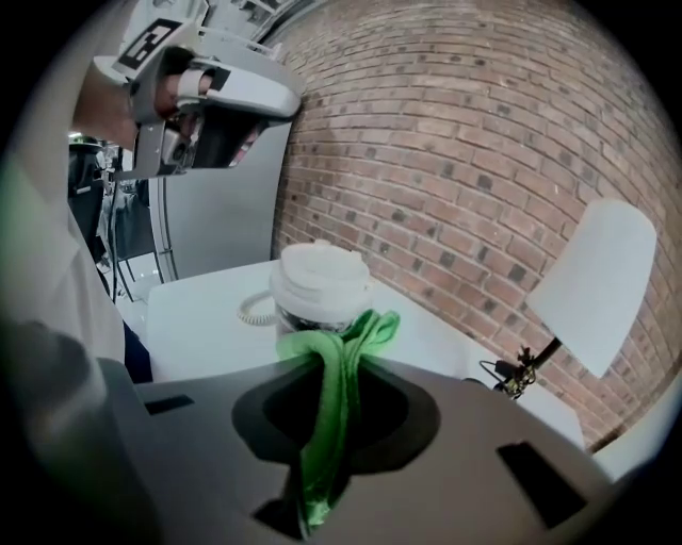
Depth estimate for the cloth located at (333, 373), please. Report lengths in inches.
About 3.7in from the camera.
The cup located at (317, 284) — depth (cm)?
Roughly 10.1cm.
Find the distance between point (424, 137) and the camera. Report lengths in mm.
362mm, roughly.
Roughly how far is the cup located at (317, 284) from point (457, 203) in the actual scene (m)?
Roughly 0.466m.
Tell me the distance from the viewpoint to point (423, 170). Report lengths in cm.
Roughly 39.6cm.
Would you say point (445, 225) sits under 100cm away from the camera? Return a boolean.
True
